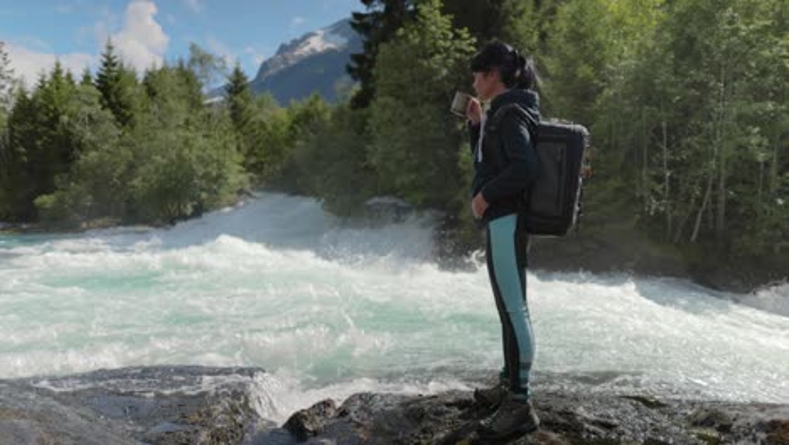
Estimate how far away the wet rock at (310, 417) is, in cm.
369.1
